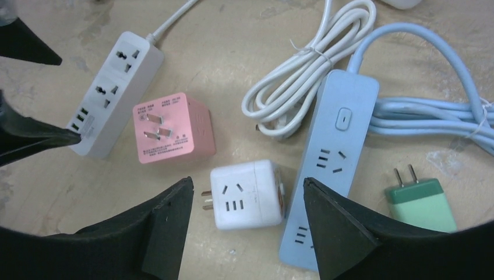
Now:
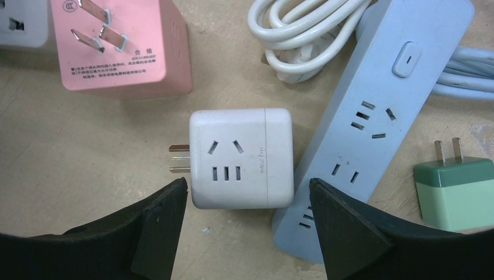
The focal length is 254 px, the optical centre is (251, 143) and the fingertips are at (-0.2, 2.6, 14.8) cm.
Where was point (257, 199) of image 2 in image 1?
[255, 220]
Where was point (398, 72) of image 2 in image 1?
[339, 127]
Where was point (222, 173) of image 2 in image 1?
[232, 205]
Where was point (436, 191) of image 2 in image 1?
[397, 207]
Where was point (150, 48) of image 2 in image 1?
[184, 134]
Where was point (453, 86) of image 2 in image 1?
[391, 128]
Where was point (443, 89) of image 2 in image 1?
[385, 131]
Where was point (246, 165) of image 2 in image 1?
[246, 198]
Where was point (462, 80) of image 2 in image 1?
[395, 123]
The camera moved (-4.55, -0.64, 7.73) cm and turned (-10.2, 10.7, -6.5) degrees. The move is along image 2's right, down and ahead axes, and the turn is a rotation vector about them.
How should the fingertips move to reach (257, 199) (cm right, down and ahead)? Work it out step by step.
In image 1: (255, 220)
Lens distortion: small
Without the rotation = (255, 220) rotated by (10.2, -10.7, 6.5) degrees = (202, 171)
Disparity in x = 202 − 257 = -55 px
Pixels from centre = 202 − 251 = -49 px
Depth = (focal length × move right − pixels from centre × move ahead) / disparity = (254 × (-4.55) − (-49) × 7.73) / (-55) = (-1155.7 − (-378.77)) / (-55) = -776.93 / (-55) = 14.1 cm
Right of the camera = (x − centre x) × depth / focal length = (257 − 251) × 14.1 / 254 = 0.3 cm
Down from the camera = (y − centre y) × depth / focal length = (199 − 143) × 14.1 / 254 = 3.1 cm
From the fingertips = (right, down, depth) − fingertips = (0.3, 3.1, 14.1) − (-0.2, 2.6, 14.8) = (0.5, 0.5, -0.7) cm
If I closed now, would that point be between the fingertips? yes
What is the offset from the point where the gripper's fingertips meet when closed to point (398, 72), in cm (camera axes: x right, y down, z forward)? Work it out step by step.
In image 1: (339, 127)
Lens distortion: small
Without the rotation = (339, 127) rotated by (10.2, -10.7, 6.5) degrees = (294, 90)
Disparity in x = 294 − 398 = -104 px
Pixels from centre = 294 − 251 = 43 px
Depth = (focal length × move right − pixels from centre × move ahead) / disparity = (254 × (-4.55) − 43 × 7.73) / (-104) = (-1155.7 − 332.39) / (-104) = -1488.09 / (-104) = 14.3 cm
Right of the camera ≈ 8.4 cm
Down from the camera ≈ -4.1 cm
From the fingertips = (right, down, depth) − fingertips = (8.4, -4.1, 14.3) − (-0.2, 2.6, 14.8) = (8.6, -6.7, -0.5) cm
If I closed now, would that point be between the fingertips? no
